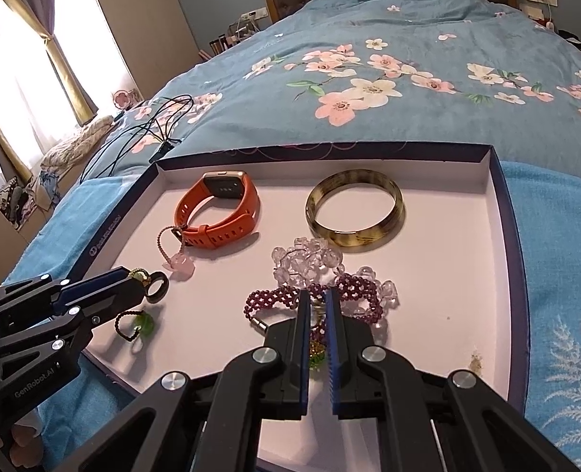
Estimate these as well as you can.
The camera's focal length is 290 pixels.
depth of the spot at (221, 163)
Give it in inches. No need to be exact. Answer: ~9 inches
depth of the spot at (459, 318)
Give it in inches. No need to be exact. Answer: ~5 inches
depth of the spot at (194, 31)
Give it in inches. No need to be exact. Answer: ~87 inches
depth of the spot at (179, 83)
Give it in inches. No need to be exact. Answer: ~41 inches
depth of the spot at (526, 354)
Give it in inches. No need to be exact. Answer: ~3 inches
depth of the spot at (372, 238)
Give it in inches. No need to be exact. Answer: ~6 inches
